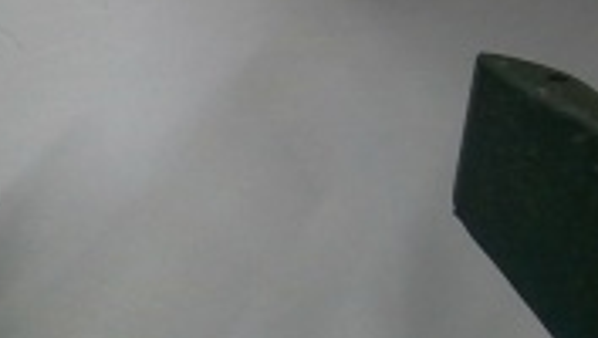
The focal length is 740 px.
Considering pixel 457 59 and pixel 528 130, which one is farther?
pixel 457 59

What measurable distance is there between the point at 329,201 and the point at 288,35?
0.120 feet

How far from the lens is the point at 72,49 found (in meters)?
0.134

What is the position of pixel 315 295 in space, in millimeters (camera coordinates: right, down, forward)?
(2, 22, 131)

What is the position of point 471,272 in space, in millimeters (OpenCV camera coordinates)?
(31, 19, 144)

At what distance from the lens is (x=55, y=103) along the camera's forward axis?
129 mm

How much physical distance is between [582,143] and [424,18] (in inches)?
3.75

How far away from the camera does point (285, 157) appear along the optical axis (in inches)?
5.53

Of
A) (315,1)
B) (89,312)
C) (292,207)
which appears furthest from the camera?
(315,1)

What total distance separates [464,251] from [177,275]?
0.181 feet

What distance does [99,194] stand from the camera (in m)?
0.124

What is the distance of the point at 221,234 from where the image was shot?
0.129 m

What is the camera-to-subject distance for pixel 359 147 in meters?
0.147

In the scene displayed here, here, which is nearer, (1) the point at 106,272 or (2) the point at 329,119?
(1) the point at 106,272

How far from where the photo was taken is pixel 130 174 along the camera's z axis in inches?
5.04

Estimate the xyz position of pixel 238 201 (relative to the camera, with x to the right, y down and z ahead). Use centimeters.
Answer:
(-1.1, 0.6, 13.3)

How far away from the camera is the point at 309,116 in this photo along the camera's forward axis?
0.146 m

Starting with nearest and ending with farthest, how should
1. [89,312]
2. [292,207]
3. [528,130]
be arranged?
1. [528,130]
2. [89,312]
3. [292,207]

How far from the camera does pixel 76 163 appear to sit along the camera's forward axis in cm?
12.5

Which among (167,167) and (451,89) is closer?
(167,167)

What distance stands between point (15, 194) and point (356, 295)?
6.2 cm

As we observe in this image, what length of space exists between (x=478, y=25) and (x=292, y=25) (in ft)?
0.146
